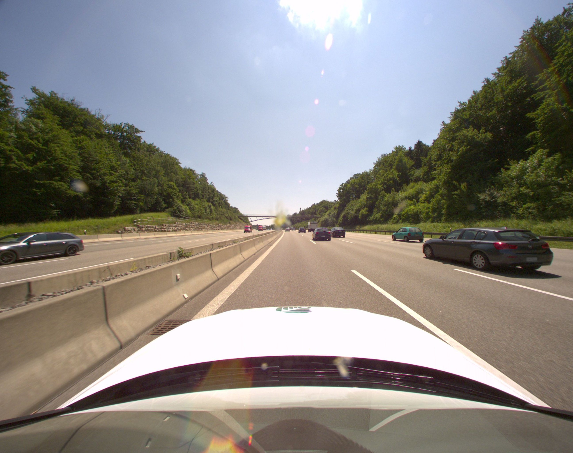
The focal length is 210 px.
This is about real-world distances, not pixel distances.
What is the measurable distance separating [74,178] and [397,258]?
43242 millimetres

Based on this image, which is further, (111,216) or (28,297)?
(111,216)

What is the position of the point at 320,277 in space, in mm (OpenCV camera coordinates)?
(906, 1545, 6482)

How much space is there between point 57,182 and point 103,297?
40872mm

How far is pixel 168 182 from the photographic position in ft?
224

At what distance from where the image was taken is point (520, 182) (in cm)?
2342

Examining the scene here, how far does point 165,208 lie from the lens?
67.3 m

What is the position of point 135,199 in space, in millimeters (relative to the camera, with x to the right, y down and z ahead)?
(-35503, -5793, 49238)

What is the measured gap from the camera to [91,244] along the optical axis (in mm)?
13706

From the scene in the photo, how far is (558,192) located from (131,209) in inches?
2606

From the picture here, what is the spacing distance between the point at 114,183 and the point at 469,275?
50.3m

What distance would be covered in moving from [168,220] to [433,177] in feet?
227

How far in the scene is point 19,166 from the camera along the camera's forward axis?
25399 mm

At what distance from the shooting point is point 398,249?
13728mm

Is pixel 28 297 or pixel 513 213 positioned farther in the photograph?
pixel 513 213

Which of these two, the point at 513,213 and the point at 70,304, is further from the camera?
the point at 513,213

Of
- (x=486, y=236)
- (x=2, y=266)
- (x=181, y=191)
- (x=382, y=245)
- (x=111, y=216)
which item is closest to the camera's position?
(x=486, y=236)

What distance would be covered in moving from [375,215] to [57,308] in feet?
205

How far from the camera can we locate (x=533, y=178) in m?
20.9

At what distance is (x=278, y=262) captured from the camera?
939cm

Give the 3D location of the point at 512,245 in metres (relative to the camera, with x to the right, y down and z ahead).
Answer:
(6.39, 0.58, 6.19)

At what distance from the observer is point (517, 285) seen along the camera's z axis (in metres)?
5.24

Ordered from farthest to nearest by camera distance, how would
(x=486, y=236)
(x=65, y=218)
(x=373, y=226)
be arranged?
(x=373, y=226) > (x=65, y=218) > (x=486, y=236)
